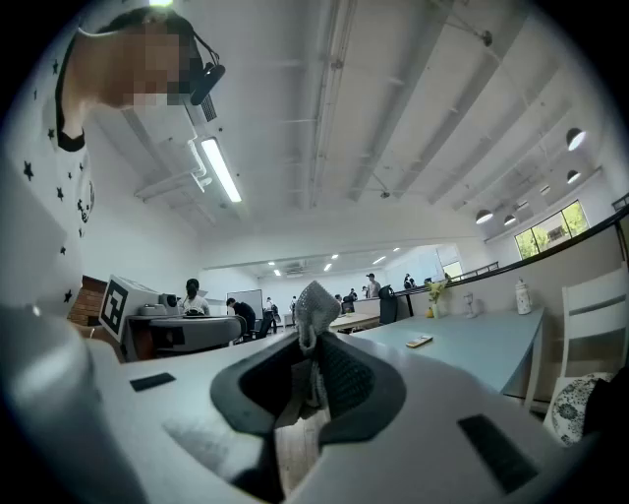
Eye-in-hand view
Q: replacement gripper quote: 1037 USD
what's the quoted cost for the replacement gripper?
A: The replacement gripper is quoted at 1037 USD.
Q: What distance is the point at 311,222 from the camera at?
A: Approx. 3.49 m
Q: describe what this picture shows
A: A fisheye view from a gripper holding a piece of cloth over a white table in a large open room, with a person leaning in at the left and more people working in the background.
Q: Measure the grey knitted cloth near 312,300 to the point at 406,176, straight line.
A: Approx. 4.53 m
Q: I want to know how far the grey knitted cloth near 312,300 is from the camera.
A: Approx. 0.10 m
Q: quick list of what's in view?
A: gripper, grey cloth, tables, chairs, people, ceiling lights
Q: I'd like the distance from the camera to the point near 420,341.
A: Approx. 0.64 m
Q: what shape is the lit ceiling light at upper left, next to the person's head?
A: long, thin rectangle
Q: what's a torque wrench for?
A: It tightens a bolt or nut to a set torque.
